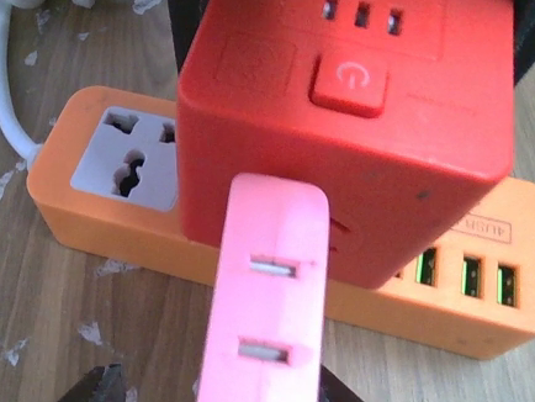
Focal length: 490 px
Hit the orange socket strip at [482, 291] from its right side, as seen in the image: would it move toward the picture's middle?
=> Yes
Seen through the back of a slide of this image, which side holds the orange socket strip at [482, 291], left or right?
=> Left
